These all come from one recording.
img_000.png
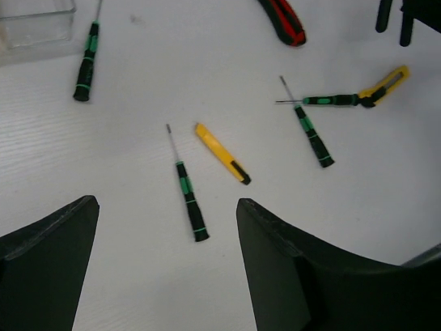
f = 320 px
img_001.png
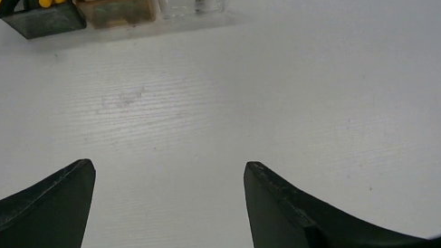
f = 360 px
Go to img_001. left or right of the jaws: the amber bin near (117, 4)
left

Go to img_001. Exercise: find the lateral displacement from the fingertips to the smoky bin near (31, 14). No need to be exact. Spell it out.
fourteen centimetres to the left

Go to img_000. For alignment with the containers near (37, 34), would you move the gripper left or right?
left

